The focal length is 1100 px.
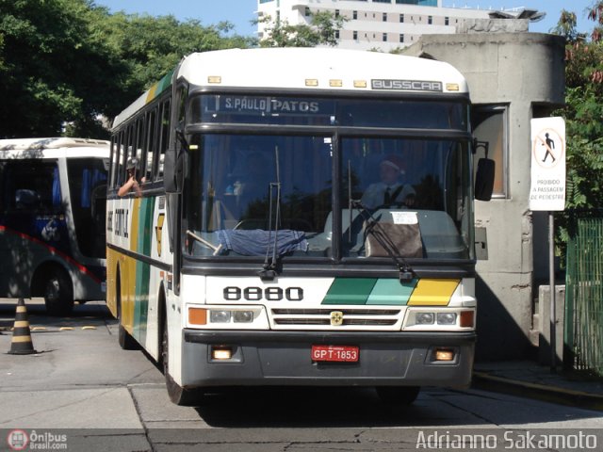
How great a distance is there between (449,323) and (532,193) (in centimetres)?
394

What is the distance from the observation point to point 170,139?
1052 centimetres

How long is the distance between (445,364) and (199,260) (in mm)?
2237

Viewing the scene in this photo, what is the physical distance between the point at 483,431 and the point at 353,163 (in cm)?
255

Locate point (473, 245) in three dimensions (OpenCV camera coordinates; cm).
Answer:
(147, 17, 940)

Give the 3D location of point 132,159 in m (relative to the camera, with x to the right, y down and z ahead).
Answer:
(-2.18, -0.86, 14.17)

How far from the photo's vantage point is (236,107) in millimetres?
9250

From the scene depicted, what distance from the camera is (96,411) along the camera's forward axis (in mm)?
10133

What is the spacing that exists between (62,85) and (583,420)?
24.7m

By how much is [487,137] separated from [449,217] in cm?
515

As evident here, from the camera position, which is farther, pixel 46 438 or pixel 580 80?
pixel 580 80

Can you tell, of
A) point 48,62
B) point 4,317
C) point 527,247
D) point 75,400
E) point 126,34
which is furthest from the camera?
point 126,34

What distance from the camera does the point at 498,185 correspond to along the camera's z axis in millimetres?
14250

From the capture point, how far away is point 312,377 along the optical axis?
906 cm

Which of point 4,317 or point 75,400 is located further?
point 4,317

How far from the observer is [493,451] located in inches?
335

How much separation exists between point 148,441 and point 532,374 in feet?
18.3

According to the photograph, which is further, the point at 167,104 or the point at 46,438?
the point at 167,104

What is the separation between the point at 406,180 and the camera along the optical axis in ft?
30.8

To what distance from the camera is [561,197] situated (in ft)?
40.7

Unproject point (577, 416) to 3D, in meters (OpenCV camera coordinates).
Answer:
(2.63, 1.82, 10.48)

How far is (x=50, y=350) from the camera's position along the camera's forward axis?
15242 millimetres

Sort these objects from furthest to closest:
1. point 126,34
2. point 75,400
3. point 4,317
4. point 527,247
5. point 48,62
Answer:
point 126,34
point 48,62
point 4,317
point 527,247
point 75,400
